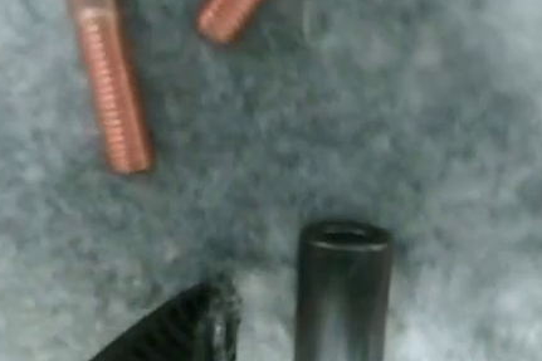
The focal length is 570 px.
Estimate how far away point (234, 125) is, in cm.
10.9
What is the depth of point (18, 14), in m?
0.103
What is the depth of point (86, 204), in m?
0.112
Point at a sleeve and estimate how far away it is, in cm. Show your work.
Position in the image: (341, 318)
Edge pixels: (294, 318), (385, 321)
Size in the image = sqrt((385 - 294)^2 + (321 - 318)^2) = 91 px
Real size ≈ 1.8 cm
Depth = focal length * real size / size in the image = 570 * 1.8 / 91 = 11.3 cm
